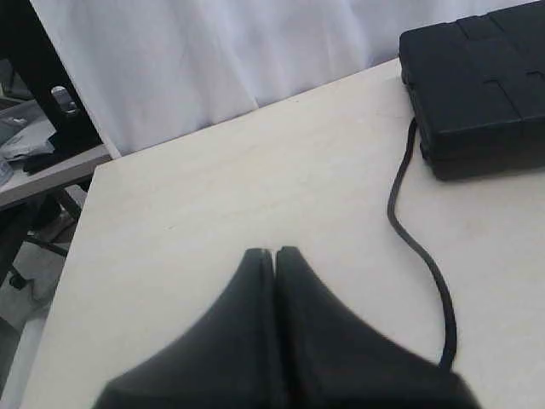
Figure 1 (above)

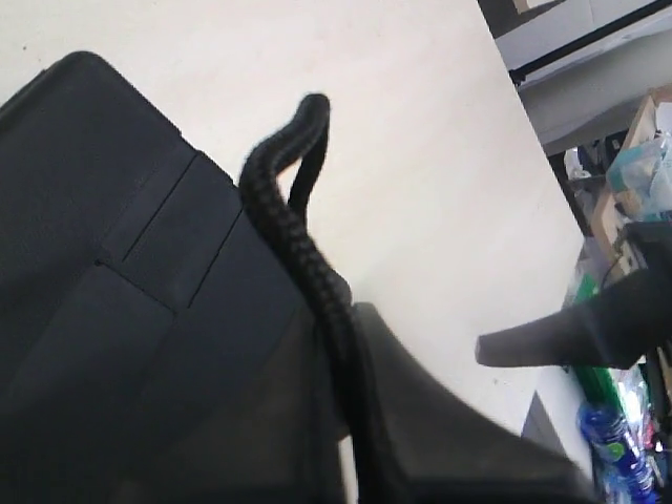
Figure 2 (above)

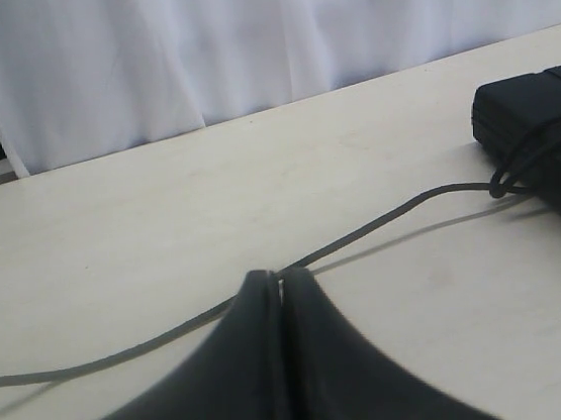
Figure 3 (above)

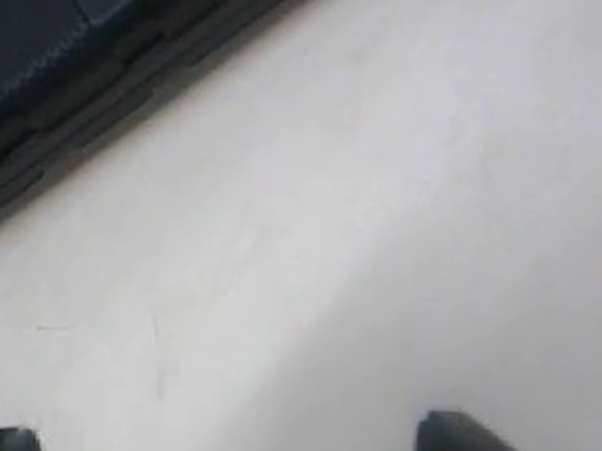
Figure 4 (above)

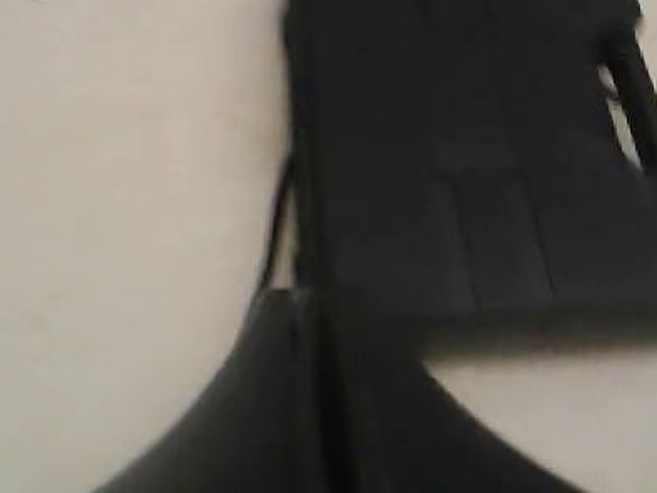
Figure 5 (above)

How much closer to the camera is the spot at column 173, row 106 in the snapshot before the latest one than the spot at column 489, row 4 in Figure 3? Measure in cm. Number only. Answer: 44.6
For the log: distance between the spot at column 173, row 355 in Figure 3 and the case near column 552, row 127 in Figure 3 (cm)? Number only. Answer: 34.2
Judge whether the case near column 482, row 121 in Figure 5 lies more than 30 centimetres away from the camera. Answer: yes
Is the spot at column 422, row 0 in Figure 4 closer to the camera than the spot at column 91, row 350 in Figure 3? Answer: yes
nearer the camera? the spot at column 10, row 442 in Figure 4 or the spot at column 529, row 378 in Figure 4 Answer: spot at column 10, row 442 in Figure 4
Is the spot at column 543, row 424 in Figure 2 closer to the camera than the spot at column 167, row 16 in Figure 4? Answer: no
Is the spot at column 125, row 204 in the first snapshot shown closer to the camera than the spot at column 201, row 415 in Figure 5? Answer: no
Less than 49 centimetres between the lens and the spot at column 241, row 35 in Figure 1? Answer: no
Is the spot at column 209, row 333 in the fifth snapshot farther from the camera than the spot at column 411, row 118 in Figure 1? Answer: no
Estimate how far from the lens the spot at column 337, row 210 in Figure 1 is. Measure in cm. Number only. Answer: 41.9
